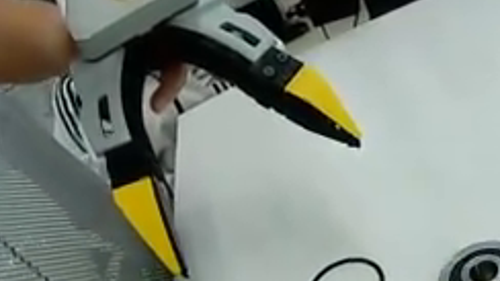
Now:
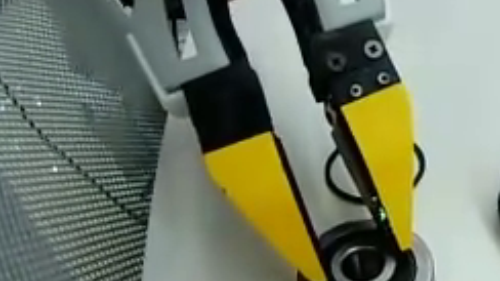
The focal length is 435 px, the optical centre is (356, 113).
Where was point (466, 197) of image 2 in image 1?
out of view
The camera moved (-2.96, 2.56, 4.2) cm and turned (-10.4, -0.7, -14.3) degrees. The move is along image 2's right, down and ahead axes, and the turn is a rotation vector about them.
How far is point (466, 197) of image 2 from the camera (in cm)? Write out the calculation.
In image 1: out of view, so can't triangulate
Depth ≈ 16.6 cm
